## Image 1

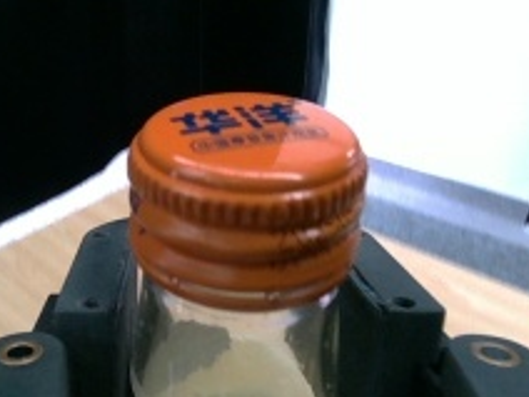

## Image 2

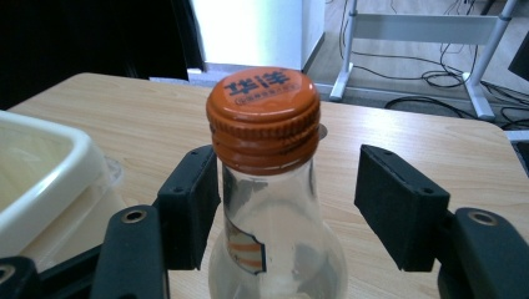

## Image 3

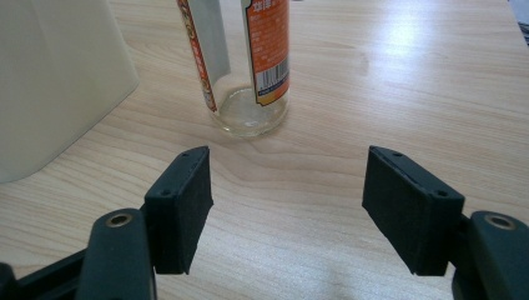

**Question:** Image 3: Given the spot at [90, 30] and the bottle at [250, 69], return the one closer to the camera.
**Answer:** Looks like the bottle at [250, 69].

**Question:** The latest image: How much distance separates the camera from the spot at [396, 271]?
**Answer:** Somewhere near 0.13 m.

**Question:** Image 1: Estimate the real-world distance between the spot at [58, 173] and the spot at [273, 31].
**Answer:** About 0.70 m.

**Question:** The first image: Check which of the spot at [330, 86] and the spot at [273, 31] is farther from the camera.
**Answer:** That's the spot at [330, 86].

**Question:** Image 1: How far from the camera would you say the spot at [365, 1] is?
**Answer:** Estimated at 1.88 m.

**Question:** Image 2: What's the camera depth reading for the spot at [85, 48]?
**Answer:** 1.36 m from the camera.

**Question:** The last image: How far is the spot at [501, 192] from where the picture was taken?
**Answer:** Looks like 0.15 m.

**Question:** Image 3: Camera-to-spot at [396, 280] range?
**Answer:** Maybe 0.13 m.

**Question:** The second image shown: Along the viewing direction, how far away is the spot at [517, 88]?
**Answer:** About 1.57 m.

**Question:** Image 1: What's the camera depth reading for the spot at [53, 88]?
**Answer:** 1.35 m, roughly.

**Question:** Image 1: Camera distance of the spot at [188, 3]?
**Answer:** Roughly 1.58 m from the viewpoint.

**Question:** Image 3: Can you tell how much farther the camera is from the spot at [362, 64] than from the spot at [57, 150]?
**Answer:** Around 0.05 m, I think.

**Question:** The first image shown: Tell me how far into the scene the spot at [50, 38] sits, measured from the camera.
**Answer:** That's 1.30 m.

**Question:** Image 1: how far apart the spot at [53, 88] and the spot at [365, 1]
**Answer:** roughly 1.07 m

